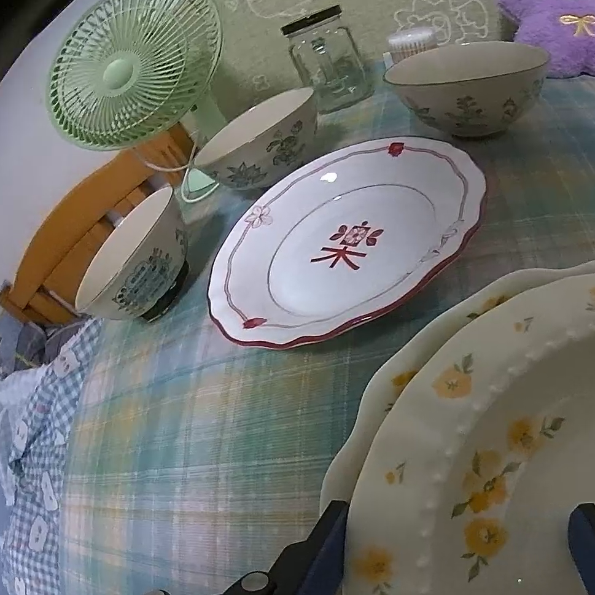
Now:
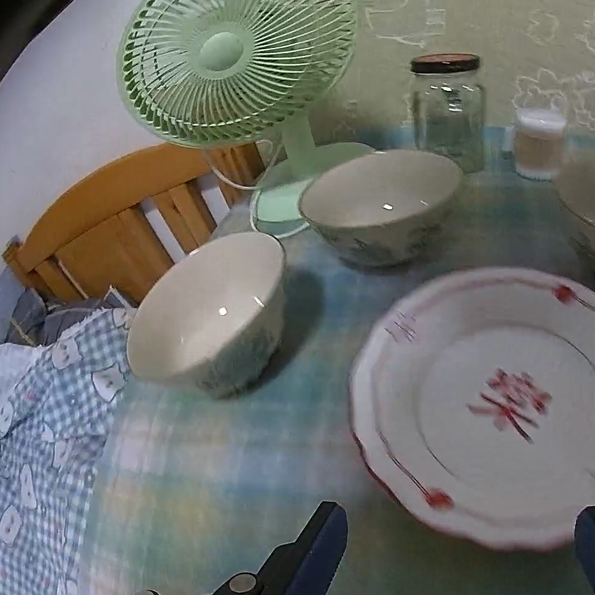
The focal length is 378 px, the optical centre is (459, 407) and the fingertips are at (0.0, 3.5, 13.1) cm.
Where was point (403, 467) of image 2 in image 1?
[239, 311]
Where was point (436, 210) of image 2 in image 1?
[283, 123]
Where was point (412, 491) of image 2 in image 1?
[236, 323]
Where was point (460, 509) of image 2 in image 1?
[269, 325]
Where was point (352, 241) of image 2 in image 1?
[226, 170]
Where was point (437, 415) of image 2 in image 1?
[284, 272]
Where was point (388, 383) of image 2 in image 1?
[242, 258]
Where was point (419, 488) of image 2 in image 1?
[243, 319]
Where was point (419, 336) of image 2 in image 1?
[272, 219]
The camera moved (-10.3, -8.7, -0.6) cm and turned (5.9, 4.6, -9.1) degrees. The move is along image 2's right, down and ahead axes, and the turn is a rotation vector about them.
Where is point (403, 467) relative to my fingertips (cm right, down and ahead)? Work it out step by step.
Same point in image 1: (239, 311)
Lens distortion: too large to triangulate
Depth by eye ≈ 18.2 cm
Right of the camera = (x - centre x) · depth / focal length = (403 - 459) · 18.2 / 378 = -2.7 cm
Down from the camera = (y - centre y) · depth / focal length = (467 - 407) · 18.2 / 378 = 2.9 cm
From the fingertips = (right, down, depth) - fingertips = (-2.7, 2.9, 18.2) - (0.0, 3.5, 13.1) = (-2.7, -0.6, 5.1) cm
Between the fingers? no
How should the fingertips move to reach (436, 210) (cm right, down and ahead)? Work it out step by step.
Same point in image 1: (283, 123)
Lens distortion: too large to triangulate
Depth by eye ≈ 22.3 cm
Right of the camera ≈ -1.5 cm
Down from the camera ≈ -12.9 cm
From the fingertips = (right, down, depth) - fingertips = (-1.5, -12.9, 22.3) - (0.0, 3.5, 13.1) = (-1.5, -16.4, 9.2) cm
Between the fingers? no
